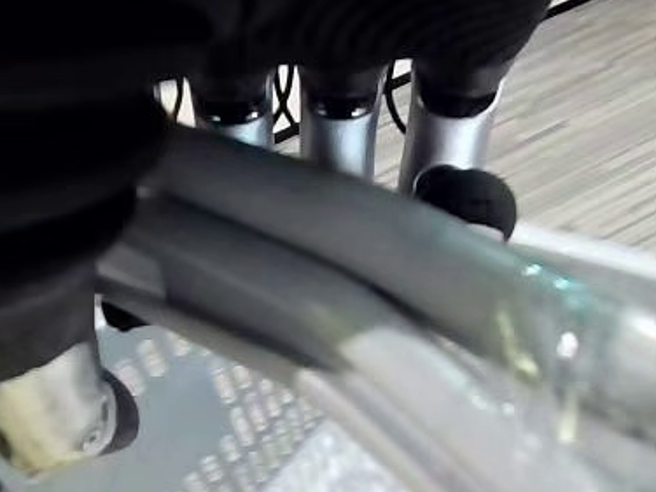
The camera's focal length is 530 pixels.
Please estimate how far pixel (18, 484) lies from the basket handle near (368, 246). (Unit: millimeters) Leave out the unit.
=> 183
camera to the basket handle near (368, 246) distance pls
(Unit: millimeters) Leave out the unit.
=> 84
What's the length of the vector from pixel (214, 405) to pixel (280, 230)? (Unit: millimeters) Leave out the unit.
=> 201
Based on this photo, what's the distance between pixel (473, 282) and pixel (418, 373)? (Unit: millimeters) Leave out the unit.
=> 15
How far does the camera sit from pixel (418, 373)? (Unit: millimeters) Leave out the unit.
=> 78
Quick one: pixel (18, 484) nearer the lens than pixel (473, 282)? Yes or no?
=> No
